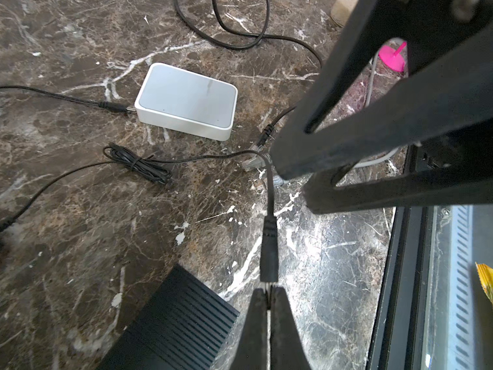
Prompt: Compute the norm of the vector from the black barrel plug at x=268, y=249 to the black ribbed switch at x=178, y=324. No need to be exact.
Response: About 12 cm.

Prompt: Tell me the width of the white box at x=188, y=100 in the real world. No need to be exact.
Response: About 7 cm.

